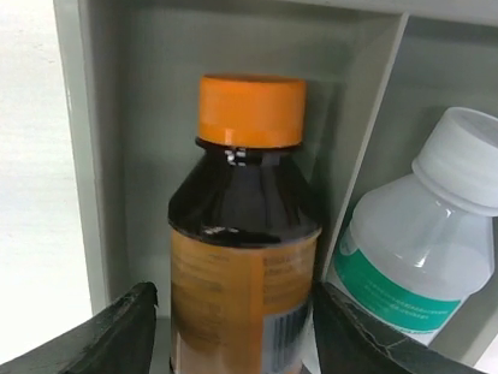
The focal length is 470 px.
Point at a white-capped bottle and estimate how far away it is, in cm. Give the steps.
Position in the image: (422, 249)
Opposite edges: (399, 178), (493, 268)
Span in pixels = √((493 - 399)² + (268 - 178)²) = 130 px
True span ≈ 3.9 cm
Distance = focal length × true span / span in pixels = 470 × 3.9 / 130 = 14.1 cm
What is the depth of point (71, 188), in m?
0.16
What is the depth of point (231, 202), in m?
0.12
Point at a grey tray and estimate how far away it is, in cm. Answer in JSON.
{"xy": [96, 129], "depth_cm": 11.2}
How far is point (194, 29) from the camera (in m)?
0.13
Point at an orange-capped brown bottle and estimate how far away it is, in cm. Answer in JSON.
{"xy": [243, 249], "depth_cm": 12.3}
